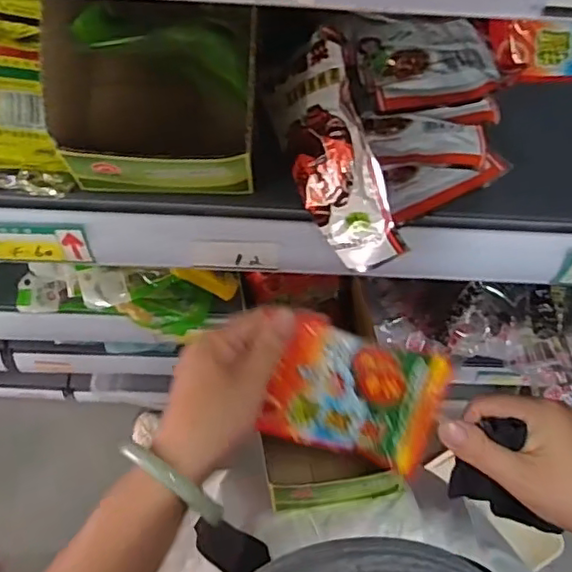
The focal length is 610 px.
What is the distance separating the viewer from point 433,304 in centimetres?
61.6

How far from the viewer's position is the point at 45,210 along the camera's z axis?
380 millimetres

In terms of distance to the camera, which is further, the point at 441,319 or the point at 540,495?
the point at 441,319

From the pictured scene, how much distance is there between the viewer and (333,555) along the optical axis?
420 mm

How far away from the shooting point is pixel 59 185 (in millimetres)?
379

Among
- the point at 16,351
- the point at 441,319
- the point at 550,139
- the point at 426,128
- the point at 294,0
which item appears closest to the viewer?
the point at 294,0

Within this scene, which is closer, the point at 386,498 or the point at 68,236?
the point at 68,236

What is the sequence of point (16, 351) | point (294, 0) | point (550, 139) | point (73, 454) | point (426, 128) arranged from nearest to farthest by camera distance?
point (294, 0) < point (426, 128) < point (550, 139) < point (16, 351) < point (73, 454)

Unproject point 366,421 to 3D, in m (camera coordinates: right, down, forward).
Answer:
(0.057, 0.096, 0.431)

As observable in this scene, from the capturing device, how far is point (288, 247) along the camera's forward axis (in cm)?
39.3

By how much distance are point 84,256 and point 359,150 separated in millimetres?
193

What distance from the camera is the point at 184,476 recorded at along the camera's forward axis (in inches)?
14.52

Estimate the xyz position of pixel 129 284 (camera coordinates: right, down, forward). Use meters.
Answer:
(-0.158, -0.002, 0.616)

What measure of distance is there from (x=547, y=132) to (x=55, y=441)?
121.2 cm

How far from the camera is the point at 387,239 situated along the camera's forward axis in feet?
1.098

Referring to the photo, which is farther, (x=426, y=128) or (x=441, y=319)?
(x=441, y=319)

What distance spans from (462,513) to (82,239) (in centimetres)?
38.5

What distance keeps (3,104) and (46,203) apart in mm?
62

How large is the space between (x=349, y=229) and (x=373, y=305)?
312 mm

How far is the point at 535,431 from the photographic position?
1.285 feet

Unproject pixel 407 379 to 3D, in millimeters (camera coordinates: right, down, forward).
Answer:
(87, 67, 437)

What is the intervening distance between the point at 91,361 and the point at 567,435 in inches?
31.32

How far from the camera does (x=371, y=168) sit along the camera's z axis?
0.334 meters
